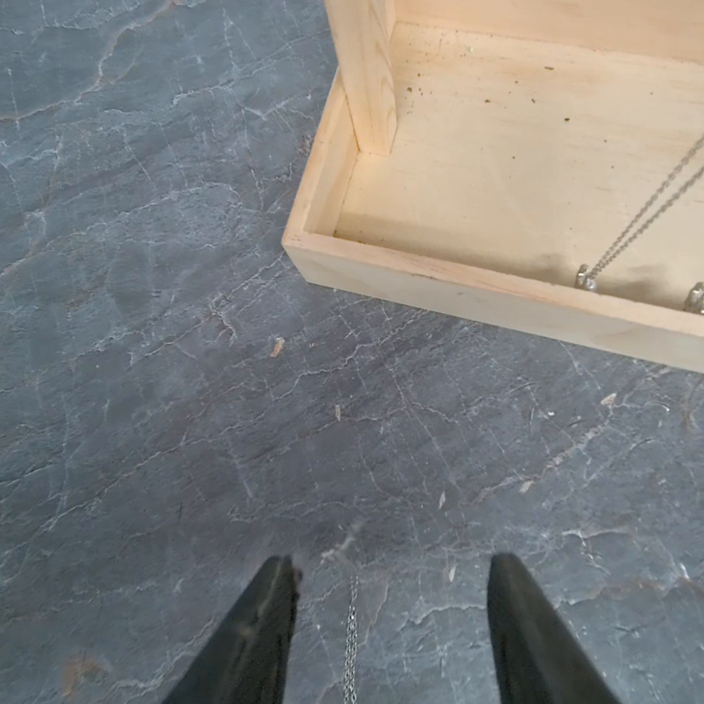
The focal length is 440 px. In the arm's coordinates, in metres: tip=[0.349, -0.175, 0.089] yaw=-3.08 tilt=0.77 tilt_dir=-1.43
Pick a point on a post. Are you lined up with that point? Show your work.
Post: pixel (364, 75)
Going straight down, the gripper lands at: (397, 540)
Gap right in the picture ≈ -0.007 m
Gap up in the picture ≈ 0.161 m
Picture right, in the arm's axes = (cos(yaw), sin(yaw)) = (cos(-3.08), sin(-3.08)) = (-0.998, -0.062)
Picture up, in the arm's axes = (-sin(yaw), cos(yaw)) = (0.062, -0.998)
Move = gap right × picture right + gap up × picture up = -0.007 × (-0.998, -0.062) + 0.161 × (0.062, -0.998) = (0.017, -0.160) m
Goal = tip + move = (0.349, -0.175) + (0.017, -0.160) = (0.366, -0.335) m
Distance to move = √(0.017² + (-0.160)²) = 0.161 m
Lined up (within 0.02 m)? 0.161 ≥ 0.02, so no
